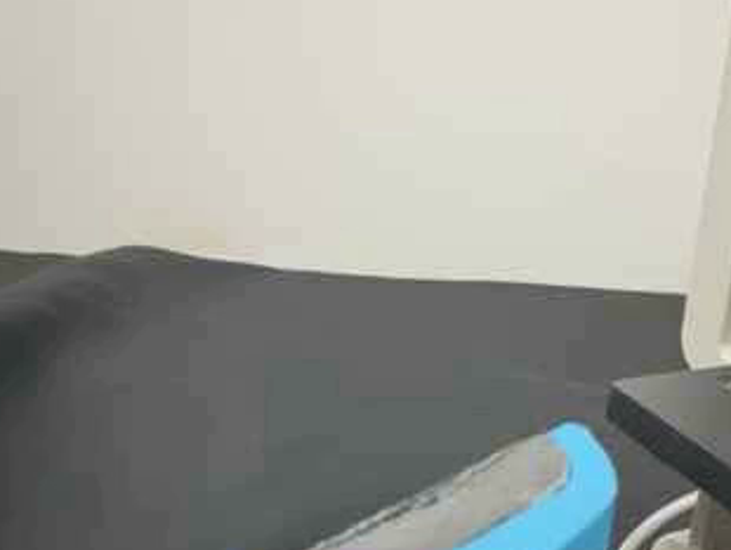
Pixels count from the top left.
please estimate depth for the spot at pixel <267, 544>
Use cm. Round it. about 57 cm
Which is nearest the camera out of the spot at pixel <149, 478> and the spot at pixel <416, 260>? the spot at pixel <149, 478>
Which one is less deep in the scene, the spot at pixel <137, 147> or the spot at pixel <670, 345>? the spot at pixel <670, 345>
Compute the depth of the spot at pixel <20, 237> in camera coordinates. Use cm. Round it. about 114 cm
